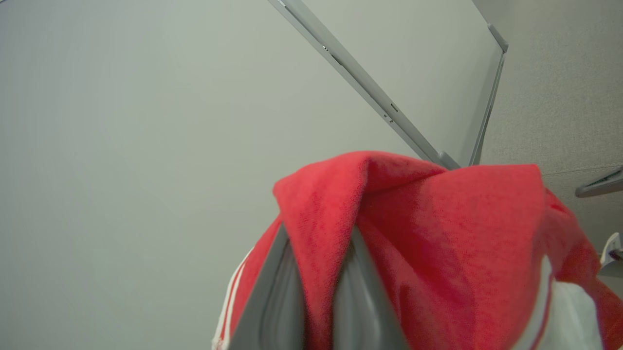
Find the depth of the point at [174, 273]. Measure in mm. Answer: roughly 401 mm
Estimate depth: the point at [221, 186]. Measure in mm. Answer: roughly 459 mm
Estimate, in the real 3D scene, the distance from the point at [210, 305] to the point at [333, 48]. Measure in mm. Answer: roughly 673 mm
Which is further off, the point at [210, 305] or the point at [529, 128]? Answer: the point at [529, 128]
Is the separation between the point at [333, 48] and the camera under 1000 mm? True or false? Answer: true
